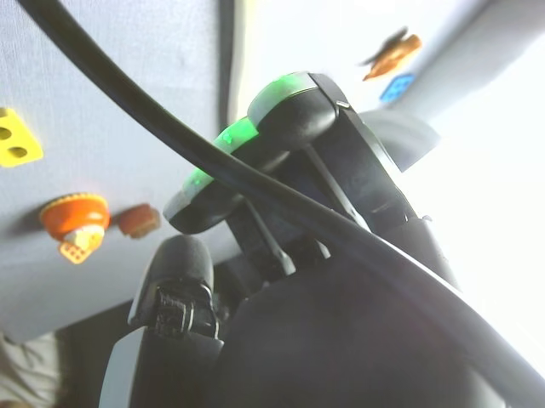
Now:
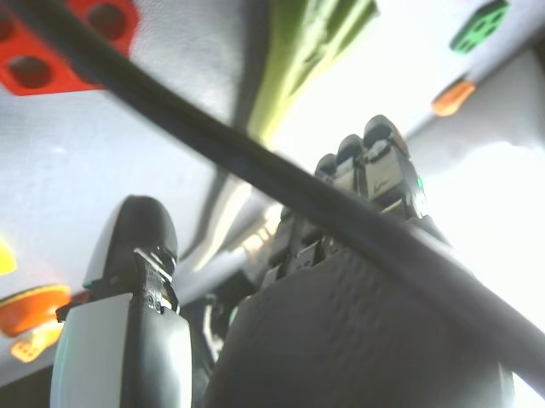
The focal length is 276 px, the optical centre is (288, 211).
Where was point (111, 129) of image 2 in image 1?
out of view
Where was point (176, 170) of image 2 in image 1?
[173, 44]
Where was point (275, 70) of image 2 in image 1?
out of view
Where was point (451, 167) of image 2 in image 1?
[506, 68]
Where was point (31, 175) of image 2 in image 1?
[27, 26]
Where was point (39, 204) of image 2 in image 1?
[46, 72]
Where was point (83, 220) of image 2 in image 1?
[96, 106]
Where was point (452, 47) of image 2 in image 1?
out of view
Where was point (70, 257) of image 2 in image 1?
[97, 158]
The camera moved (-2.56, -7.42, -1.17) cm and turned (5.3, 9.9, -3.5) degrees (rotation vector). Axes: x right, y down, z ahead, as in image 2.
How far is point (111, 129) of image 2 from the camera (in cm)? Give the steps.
Same point in image 1: out of view, so can't triangulate
Depth by eye ≈ 13.3 cm
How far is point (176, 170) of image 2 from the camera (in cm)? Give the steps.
Same point in image 1: (173, 44)
Lens distortion: small
With the camera's turn undone = (173, 44) rotated by (-5.3, -9.9, 3.5) degrees = (131, 56)
Parallax in y = 56 - 170 = -114 px
Pixels from centre = 56 - 211 = -155 px
Depth = (focal length · move down - pixels from centre · move ahead) / parallax = (276 · (-7.42) - (-155) · (-1.17)) / (-114) = (-2047.92 - 181.35) / (-114) = -2229.27 / (-114) = 19.6 cm
